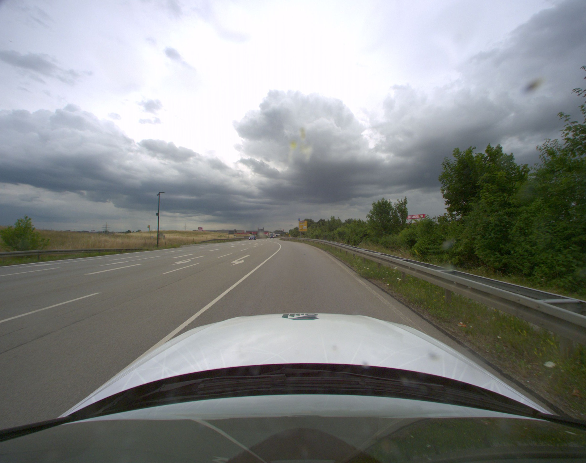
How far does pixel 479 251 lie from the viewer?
333 inches

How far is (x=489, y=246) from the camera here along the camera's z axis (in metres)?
8.20

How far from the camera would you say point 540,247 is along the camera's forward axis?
6.30 meters

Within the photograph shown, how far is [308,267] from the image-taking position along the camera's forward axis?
32.0ft

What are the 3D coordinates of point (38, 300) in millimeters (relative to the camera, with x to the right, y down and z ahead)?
(-6298, 1700, 5347)

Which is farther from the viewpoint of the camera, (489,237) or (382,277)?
(489,237)

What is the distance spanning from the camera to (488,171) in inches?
386

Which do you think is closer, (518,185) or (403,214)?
(518,185)

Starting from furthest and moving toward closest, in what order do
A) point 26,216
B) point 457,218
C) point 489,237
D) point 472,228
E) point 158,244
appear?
point 158,244 > point 26,216 > point 457,218 > point 472,228 > point 489,237

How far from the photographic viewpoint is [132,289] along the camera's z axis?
6.35 metres

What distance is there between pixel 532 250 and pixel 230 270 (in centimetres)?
1023

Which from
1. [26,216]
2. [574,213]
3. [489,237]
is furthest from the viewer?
[26,216]

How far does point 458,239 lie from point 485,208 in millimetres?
2148

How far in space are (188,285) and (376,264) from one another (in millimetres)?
7035

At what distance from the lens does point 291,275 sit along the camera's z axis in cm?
803

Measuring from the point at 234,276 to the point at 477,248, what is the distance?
9.27 meters

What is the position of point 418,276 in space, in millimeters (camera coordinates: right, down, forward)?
(2793, 1052, 5039)

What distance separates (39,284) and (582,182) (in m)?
16.4

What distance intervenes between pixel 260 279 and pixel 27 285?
760 cm

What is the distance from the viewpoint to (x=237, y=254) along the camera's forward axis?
16.7 meters

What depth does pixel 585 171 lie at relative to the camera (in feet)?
21.3

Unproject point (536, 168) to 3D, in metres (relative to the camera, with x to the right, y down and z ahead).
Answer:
(8.42, -2.15, 7.72)
